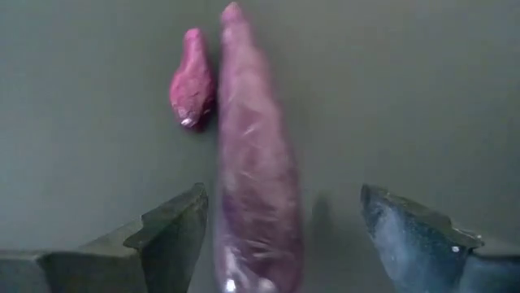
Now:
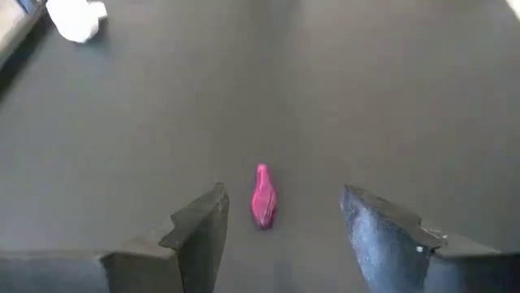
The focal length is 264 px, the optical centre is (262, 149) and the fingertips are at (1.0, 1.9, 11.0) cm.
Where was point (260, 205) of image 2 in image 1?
[184, 94]
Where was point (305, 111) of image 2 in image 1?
out of view
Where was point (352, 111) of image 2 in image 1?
out of view
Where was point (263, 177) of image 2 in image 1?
[195, 50]
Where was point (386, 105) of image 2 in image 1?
out of view
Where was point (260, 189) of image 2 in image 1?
[187, 69]
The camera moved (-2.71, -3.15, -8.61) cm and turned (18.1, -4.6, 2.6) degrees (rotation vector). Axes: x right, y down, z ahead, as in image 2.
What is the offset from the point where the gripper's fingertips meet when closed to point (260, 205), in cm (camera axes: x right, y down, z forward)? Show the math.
Match in image 1: (184, 94)
Lens distortion: small
Without the rotation = (184, 94) rotated by (-18.1, 4.6, -2.6) degrees = (207, 182)
Parallax in x = 207 − 260 = -53 px
Pixels from centre = 207 − 262 = -55 px
Depth = (focal length × move right − pixels from centre × move ahead) ÷ parallax = (264 × (-2.71) − (-55) × (-8.61)) ÷ (-53) = (-715.44 − 473.55) ÷ (-53) = -1188.99 ÷ (-53) = 22.4 cm
Right of the camera = (x − centre x) × depth ÷ focal length = (260 − 262) × 22.4 ÷ 264 = -0.2 cm
Down from the camera = (y − centre y) × depth ÷ focal length = (205 − 149) × 22.4 ÷ 264 = 4.8 cm
Offset = (right, down, depth) − fingertips = (-0.2, 4.8, 22.4) − (1.0, 1.9, 11.0) = (-1.2, 2.9, 11.4) cm
If I closed now, would that point be between the fingertips? no
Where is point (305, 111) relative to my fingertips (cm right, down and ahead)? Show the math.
Match in image 1: out of view, so can't triangulate
Estimated depth ≈ 30.5 cm
Right of the camera = (x − centre x) × depth ÷ focal length = (305 − 262) × 30.5 ÷ 264 = 5.0 cm
Down from the camera = (y − centre y) × depth ÷ focal length = (111 − 149) × 30.5 ÷ 264 = -4.4 cm
Offset = (right, down, depth) − fingertips = (5.0, -4.4, 30.5) − (1.0, 1.9, 11.0) = (4.0, -6.3, 19.5) cm
If I closed now, would that point be between the fingertips? no
